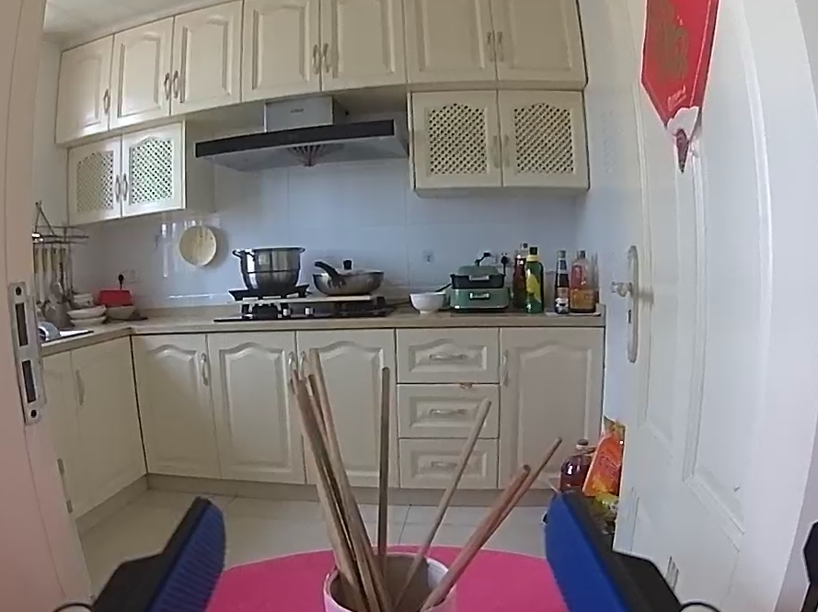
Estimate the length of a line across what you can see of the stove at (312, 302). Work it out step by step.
Actual size ≈ 66.0 cm
Opposite edges: (240, 305), (386, 300)
Size in the image = √((386 − 240)² + (305 − 300)²) = 146 px
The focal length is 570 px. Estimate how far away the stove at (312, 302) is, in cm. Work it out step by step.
Distance = focal length × actual size ÷ size in the image = 570 × 66.0 ÷ 146 = 257.7 cm
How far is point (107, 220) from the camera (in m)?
2.638
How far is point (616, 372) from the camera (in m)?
1.925
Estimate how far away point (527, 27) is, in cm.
202.6
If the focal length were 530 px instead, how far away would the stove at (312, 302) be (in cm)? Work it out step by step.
Distance = focal length × actual size ÷ size in the image = 530 × 66.0 ÷ 146 = 239.6 cm
